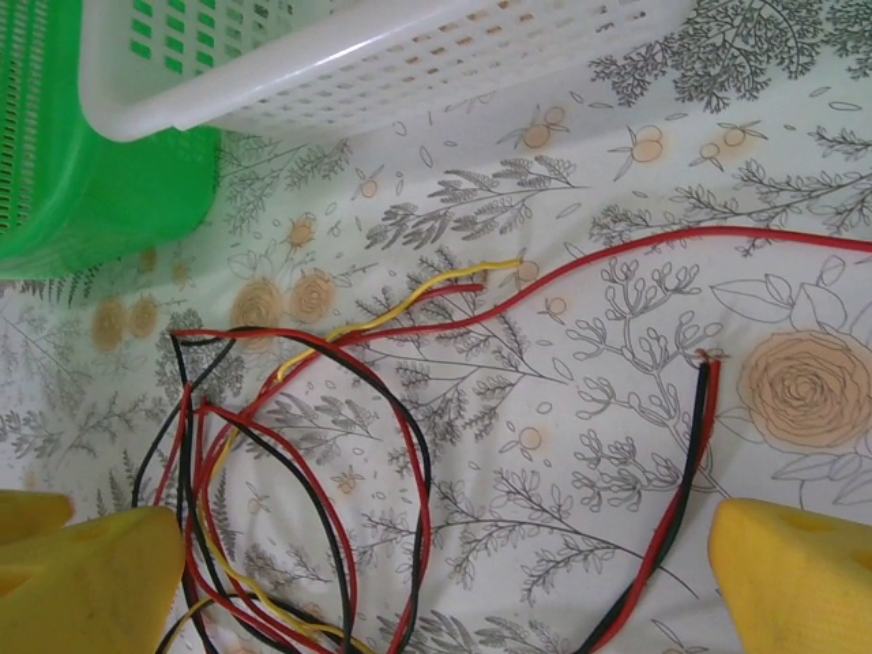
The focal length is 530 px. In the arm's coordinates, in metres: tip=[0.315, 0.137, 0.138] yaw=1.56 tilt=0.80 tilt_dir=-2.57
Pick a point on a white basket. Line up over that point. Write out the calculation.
White basket: at (307, 68)
Going straight down, the gripper lands at: (607, 475)
Error right in the image ≈ -0.052 m
Error up in the image ≈ 0.122 m
Image right, in the arm's axes = (cos(yaw), sin(yaw)) = (cos(1.56), sin(1.56)) = (0.011, 1.000)
Image up, in the arm's axes = (-sin(yaw), cos(yaw)) = (-1.000, 0.011)
Move = error right × image right + error up × image up = -0.052 × (0.011, 1.000) + 0.122 × (-1.000, 0.011) = (-0.123, -0.051) m
Target = tip + move = (0.315, 0.137) + (-0.123, -0.051) = (0.192, 0.086) m
Length of the move = √((-0.123)² + (-0.051)²) = 0.133 m
Lined up before moving (within 0.02 m)? 0.133 ≥ 0.02, so no
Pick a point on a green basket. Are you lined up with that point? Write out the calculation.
Green basket: at (86, 200)
Going straight down, the gripper lands at: (607, 475)
Error right in the image ≈ -0.208 m
Error up in the image ≈ 0.126 m
Image right, in the arm's axes = (cos(yaw), sin(yaw)) = (cos(1.56), sin(1.56)) = (0.011, 1.000)
Image up, in the arm's axes = (-sin(yaw), cos(yaw)) = (-1.000, 0.011)
Move = error right × image right + error up × image up = -0.208 × (0.011, 1.000) + 0.126 × (-1.000, 0.011) = (-0.128, -0.207) m
Target = tip + move = (0.315, 0.137) + (-0.128, -0.207) = (0.187, -0.070) m
Length of the move = √((-0.128)² + (-0.207)²) = 0.243 m
Lined up (within 0.02 m)? 0.243 ≥ 0.02, so no
